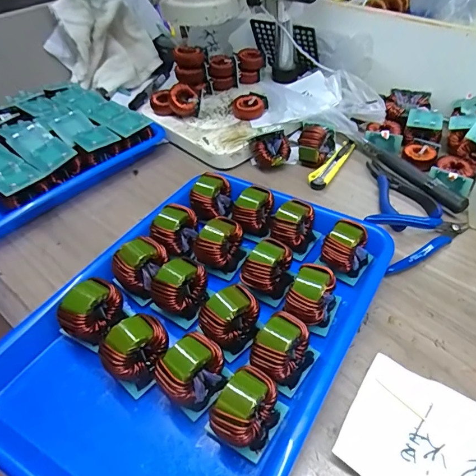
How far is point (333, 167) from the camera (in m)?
0.520
